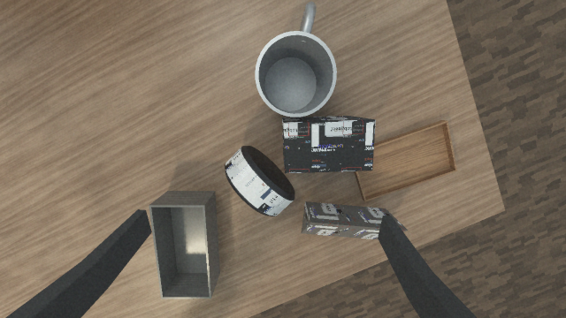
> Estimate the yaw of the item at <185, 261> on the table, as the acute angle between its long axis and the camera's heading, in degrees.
5 deg.
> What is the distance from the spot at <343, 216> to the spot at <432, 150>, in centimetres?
15.0 cm.
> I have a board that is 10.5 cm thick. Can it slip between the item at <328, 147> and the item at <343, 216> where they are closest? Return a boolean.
False
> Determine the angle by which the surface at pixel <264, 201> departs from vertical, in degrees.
74 deg.
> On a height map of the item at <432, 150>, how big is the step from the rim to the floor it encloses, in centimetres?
0.9 cm.
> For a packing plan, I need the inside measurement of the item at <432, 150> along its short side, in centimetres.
6.5 cm.
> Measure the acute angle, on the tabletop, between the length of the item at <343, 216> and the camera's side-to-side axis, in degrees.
6 deg.
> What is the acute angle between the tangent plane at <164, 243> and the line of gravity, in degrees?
0 deg.
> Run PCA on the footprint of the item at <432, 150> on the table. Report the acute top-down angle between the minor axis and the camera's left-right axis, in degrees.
75 deg.
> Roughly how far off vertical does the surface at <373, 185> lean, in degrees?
90 deg.
